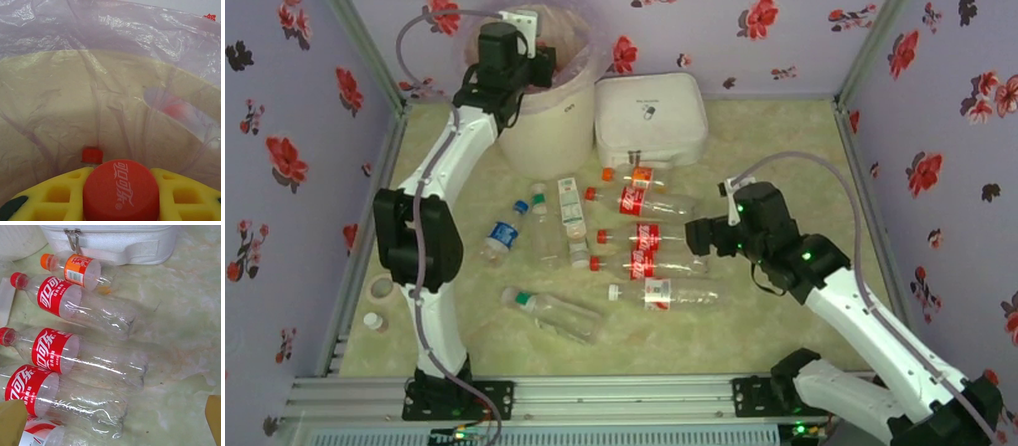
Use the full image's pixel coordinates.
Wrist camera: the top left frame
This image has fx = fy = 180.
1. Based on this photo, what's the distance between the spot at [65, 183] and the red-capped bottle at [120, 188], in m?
0.023 m.
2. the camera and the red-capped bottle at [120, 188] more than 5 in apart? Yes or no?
No.
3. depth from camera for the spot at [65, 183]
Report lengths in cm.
7.3 cm.
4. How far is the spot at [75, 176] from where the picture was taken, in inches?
3.2 in.
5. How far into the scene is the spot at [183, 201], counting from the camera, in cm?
7.1 cm.
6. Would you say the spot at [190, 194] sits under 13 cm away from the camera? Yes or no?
Yes.
